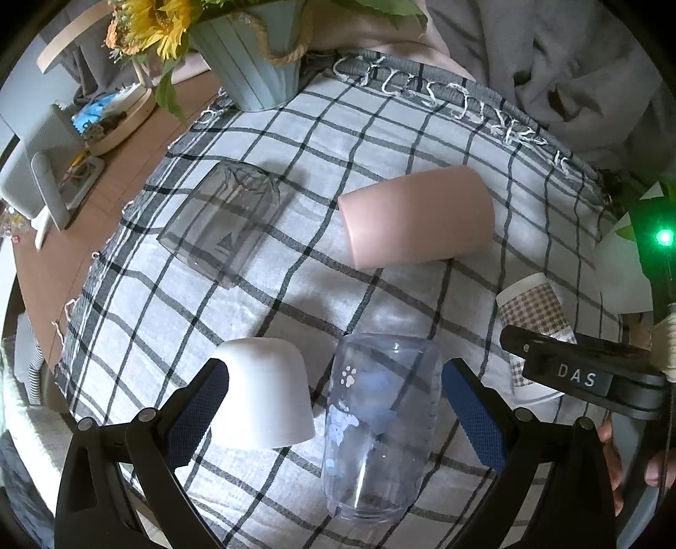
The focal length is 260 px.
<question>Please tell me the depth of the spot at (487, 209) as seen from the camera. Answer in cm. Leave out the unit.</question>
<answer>15.4</answer>
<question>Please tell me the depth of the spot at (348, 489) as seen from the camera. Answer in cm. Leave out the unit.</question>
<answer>11.3</answer>
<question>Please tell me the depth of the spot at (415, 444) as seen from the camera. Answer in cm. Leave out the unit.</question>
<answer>11.9</answer>
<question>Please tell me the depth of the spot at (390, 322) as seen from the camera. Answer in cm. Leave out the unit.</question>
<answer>19.9</answer>
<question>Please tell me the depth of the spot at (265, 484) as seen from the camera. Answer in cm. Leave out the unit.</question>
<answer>16.2</answer>
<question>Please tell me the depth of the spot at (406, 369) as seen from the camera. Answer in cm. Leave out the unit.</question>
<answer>12.9</answer>
